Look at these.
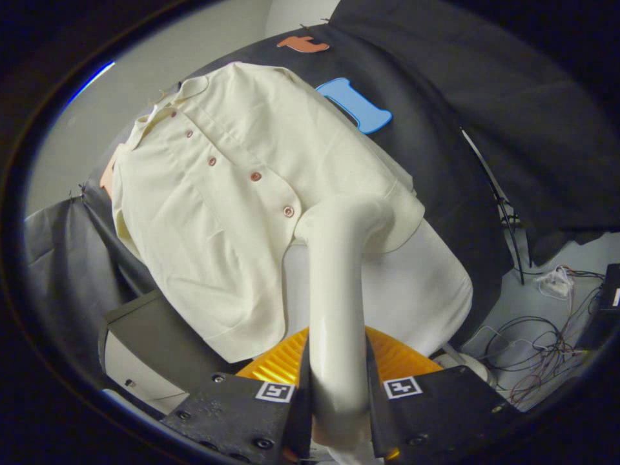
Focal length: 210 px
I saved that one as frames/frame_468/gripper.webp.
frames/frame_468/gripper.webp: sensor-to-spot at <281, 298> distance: 26 centimeters.
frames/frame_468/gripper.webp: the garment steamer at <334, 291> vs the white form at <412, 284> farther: The white form.
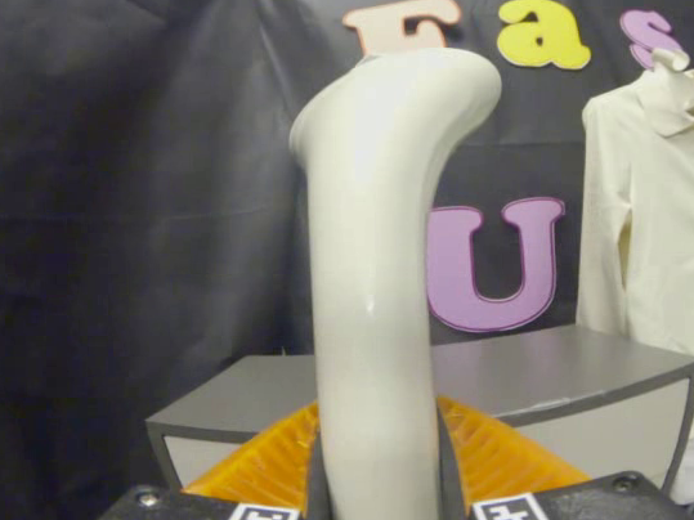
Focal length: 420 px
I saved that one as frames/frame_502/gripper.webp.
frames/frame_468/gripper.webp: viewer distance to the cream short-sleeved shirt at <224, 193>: 27 centimeters.
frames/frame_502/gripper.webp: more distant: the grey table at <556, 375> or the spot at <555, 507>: The grey table at <556, 375>.
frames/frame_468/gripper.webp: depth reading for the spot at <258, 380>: 7 centimeters.
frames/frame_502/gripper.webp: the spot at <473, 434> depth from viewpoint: 11 centimeters.
